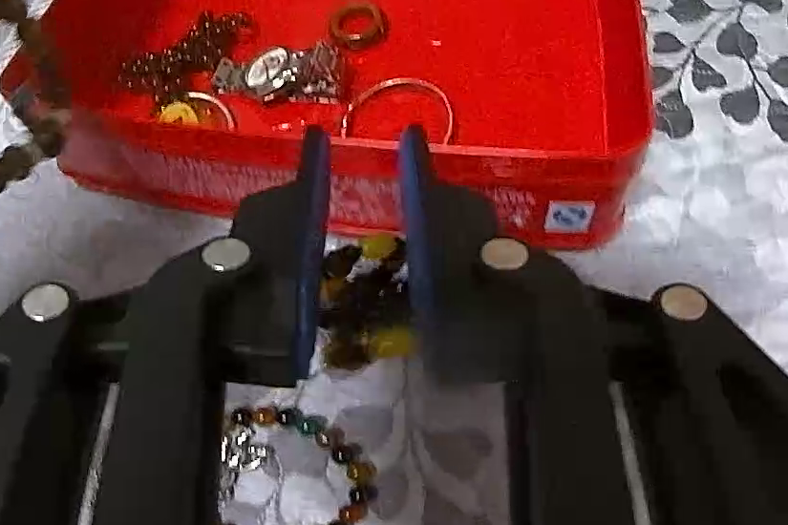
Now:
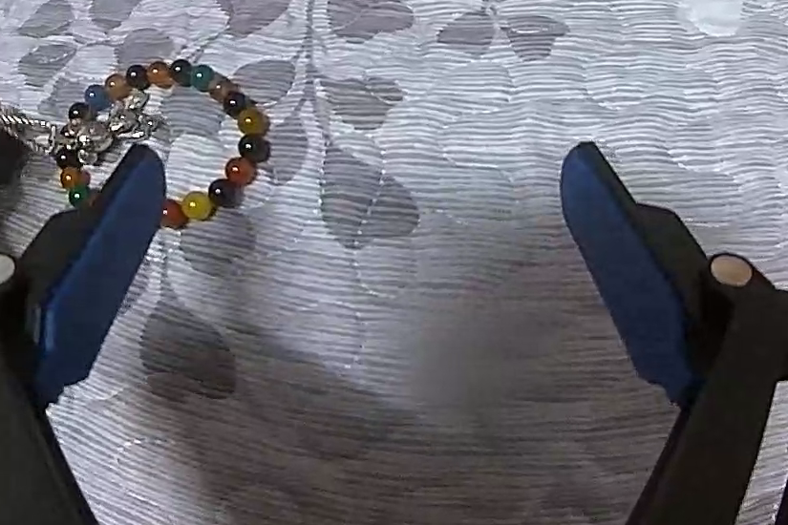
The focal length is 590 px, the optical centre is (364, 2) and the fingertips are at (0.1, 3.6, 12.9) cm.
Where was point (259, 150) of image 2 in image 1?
[368, 495]
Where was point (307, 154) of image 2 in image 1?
[408, 496]
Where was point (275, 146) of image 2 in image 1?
[381, 489]
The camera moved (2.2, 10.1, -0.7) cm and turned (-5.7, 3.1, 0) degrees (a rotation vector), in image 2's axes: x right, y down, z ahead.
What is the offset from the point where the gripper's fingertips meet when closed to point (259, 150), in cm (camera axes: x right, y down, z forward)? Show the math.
In image 1: (368, 495)
Lens distortion: too large to triangulate
Estimated depth: about 15.8 cm
Right of the camera: about -2.9 cm
Down from the camera: about 4.1 cm
Offset = (right, down, depth) - fingertips = (-2.9, 4.1, 15.8) - (0.1, 3.6, 12.9) = (-3.0, 0.5, 2.9) cm
Between the fingers? no
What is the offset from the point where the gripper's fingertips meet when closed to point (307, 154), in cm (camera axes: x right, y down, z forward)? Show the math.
In image 1: (408, 496)
Lens distortion: too large to triangulate
Estimated depth: about 15.9 cm
Right of the camera = (x - centre x) * depth / focal length = (307 - 364) * 15.9 / 590 = -1.5 cm
Down from the camera = (y - centre y) * depth / focal length = (154 - 2) * 15.9 / 590 = 4.1 cm
Offset = (right, down, depth) - fingertips = (-1.5, 4.1, 15.9) - (0.1, 3.6, 12.9) = (-1.6, 0.5, 3.0) cm
Between the fingers? no
